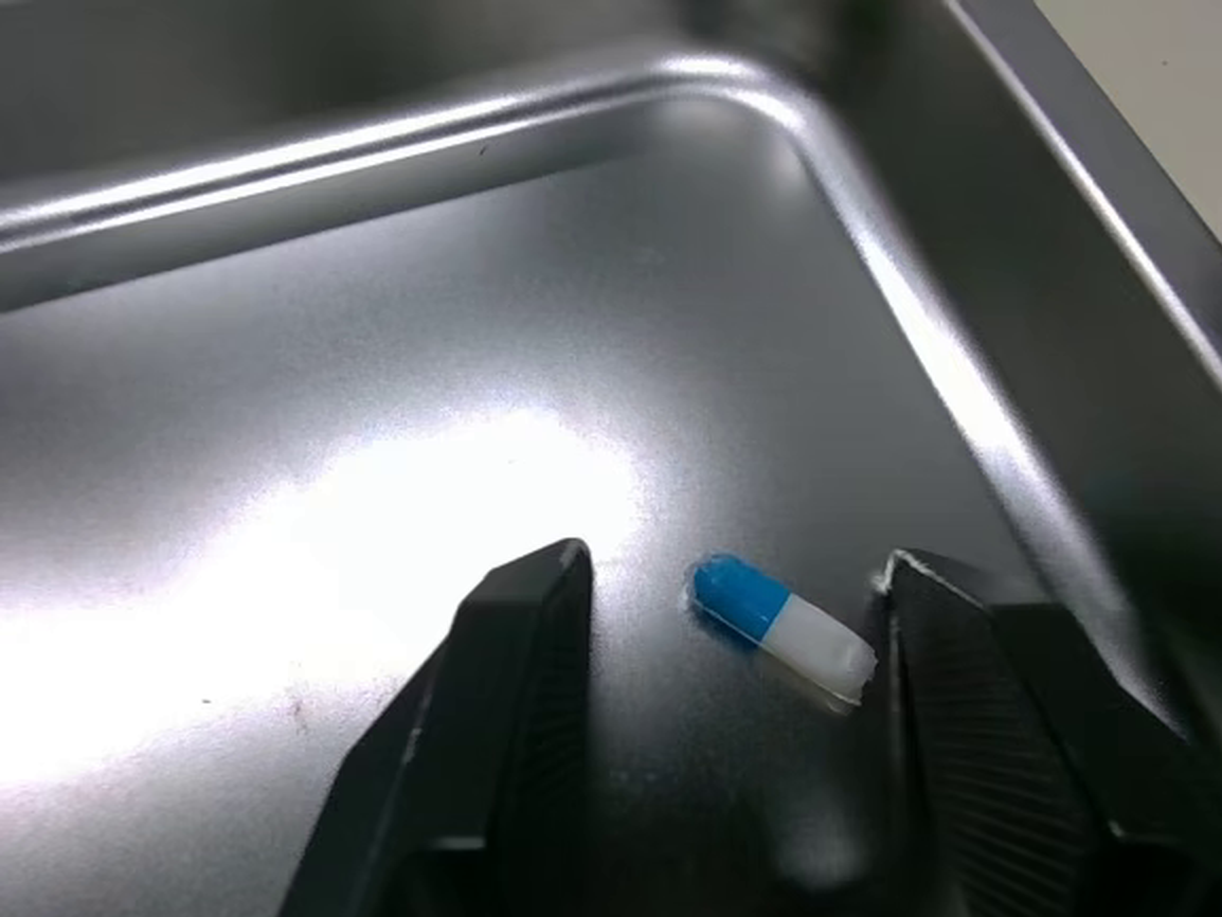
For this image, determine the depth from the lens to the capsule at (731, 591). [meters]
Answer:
Roughly 0.100 meters from the viewpoint.
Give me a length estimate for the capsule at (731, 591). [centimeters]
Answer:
I'd guess 2.4 centimeters.
